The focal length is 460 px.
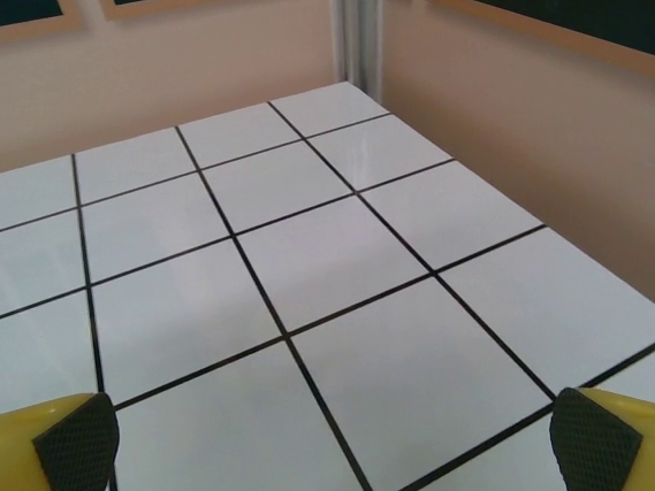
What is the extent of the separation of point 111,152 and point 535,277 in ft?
1.25

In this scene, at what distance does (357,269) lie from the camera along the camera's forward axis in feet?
0.96

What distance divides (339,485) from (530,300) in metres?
0.15

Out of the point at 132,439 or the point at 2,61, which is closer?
the point at 132,439

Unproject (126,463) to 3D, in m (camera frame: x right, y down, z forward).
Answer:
(-0.093, 0.101, 0.207)

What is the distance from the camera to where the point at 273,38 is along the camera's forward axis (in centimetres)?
47.2

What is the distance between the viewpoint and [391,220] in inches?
12.92

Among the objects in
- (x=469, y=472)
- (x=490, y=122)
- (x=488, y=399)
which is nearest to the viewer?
(x=469, y=472)

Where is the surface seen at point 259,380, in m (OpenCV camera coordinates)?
(-0.035, 0.070, 0.236)

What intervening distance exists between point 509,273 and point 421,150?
157mm

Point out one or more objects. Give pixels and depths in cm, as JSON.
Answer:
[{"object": "peach wall", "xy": [509, 117], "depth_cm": 35.5}]

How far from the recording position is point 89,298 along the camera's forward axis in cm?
28.8

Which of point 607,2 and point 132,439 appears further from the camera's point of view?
point 607,2

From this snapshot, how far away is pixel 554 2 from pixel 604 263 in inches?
6.92

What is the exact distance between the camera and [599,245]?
307mm

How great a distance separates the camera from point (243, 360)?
24.6 cm

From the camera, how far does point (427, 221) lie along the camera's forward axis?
1.065ft

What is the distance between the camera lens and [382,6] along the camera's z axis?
46.4 cm
